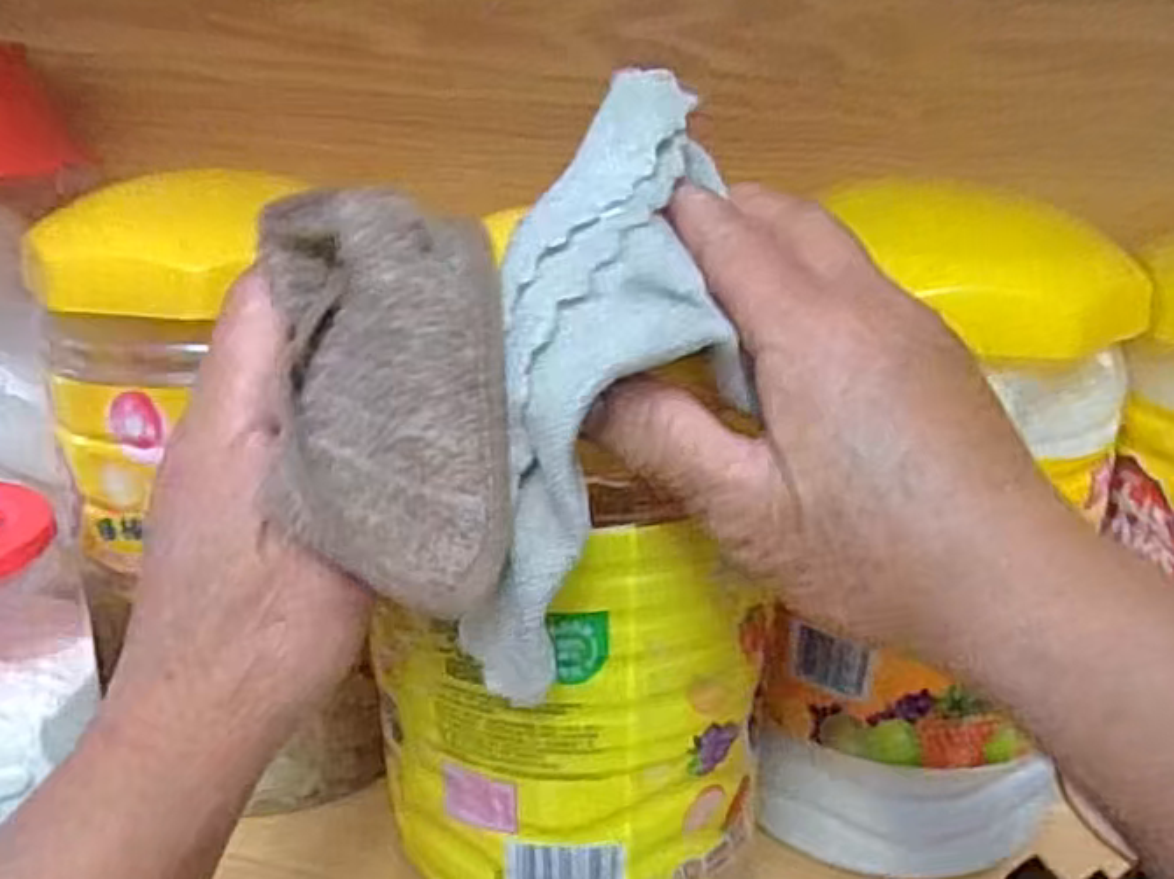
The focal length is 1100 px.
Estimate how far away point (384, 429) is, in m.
0.262
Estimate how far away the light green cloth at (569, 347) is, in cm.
28.6
